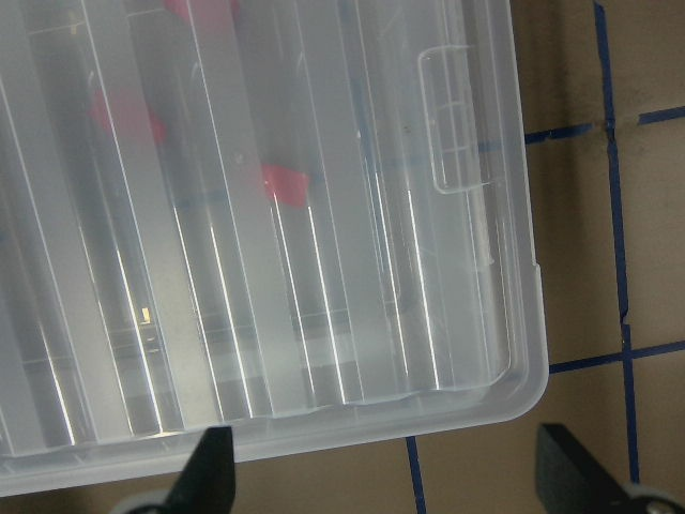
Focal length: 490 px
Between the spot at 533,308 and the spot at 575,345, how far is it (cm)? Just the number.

24.0

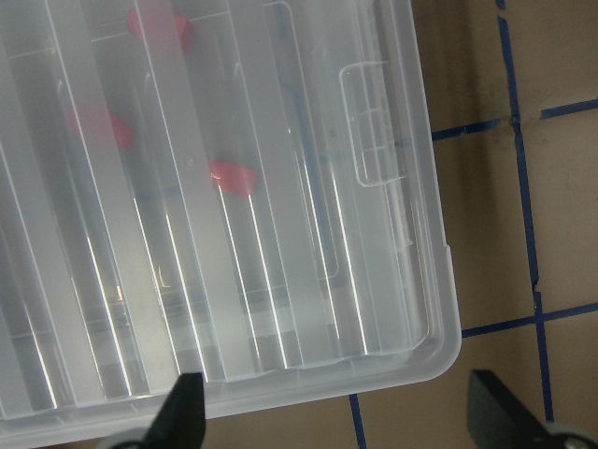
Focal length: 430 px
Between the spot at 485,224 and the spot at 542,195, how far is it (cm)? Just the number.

7.2

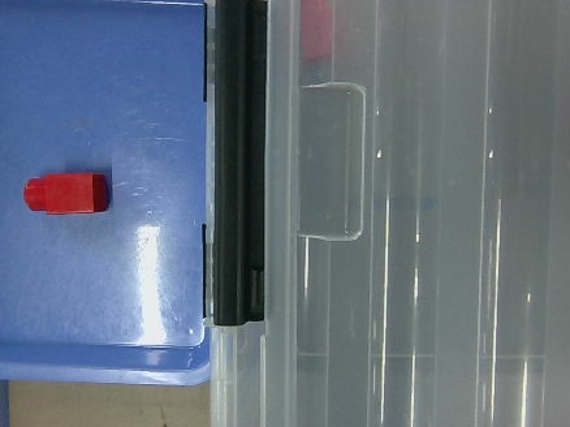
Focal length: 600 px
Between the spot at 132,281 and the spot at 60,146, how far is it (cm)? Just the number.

12.6

